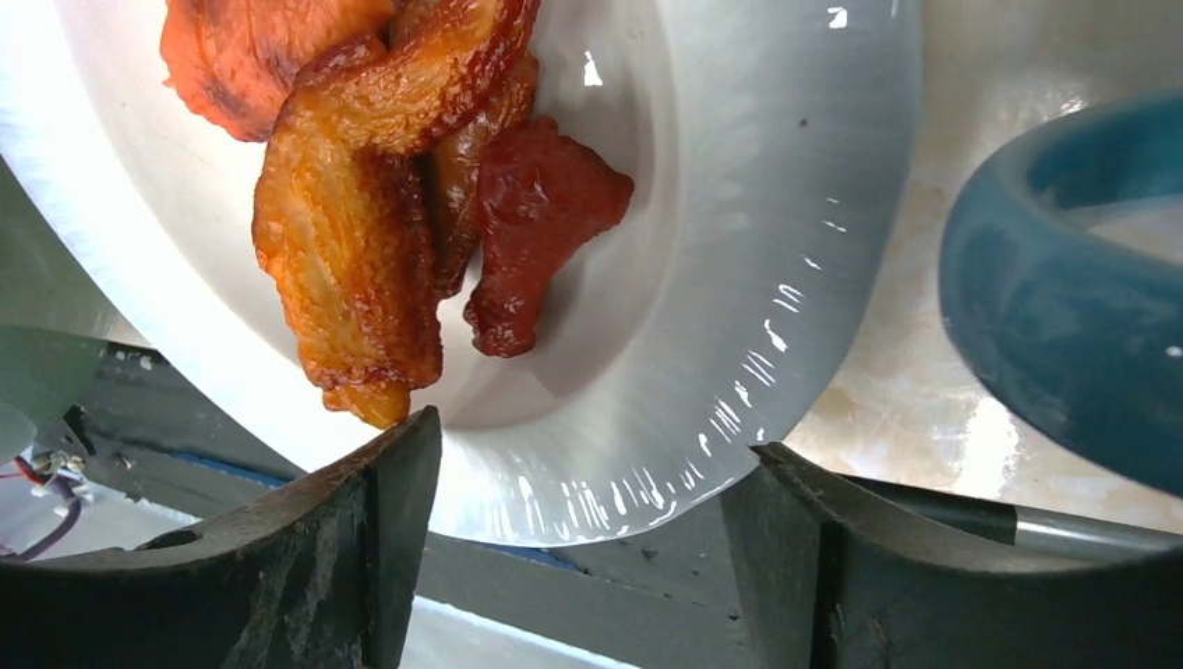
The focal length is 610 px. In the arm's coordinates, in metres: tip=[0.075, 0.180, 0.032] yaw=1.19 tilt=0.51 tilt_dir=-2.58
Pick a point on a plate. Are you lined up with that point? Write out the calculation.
Plate: pixel (745, 103)
Spot straight below the gripper: (575, 421)
Offset right in the picture ≈ 0.032 m
Offset up in the picture ≈ 0.081 m
Picture right, in the arm's axes = (cos(yaw), sin(yaw)) = (cos(1.19), sin(1.19)) = (0.372, 0.928)
Picture up, in the arm's axes = (-sin(yaw), cos(yaw)) = (-0.928, 0.372)
Move = offset right × picture right + offset up × picture up = 0.032 × (0.372, 0.928) + 0.081 × (-0.928, 0.372) = (-0.063, 0.060) m
Goal = tip + move = (0.075, 0.180) + (-0.063, 0.060) = (0.012, 0.240) m
Distance to move = √((-0.063)² + 0.060²) = 0.087 m
Lined up (within 0.02 m)? 0.087 ≥ 0.02, so no
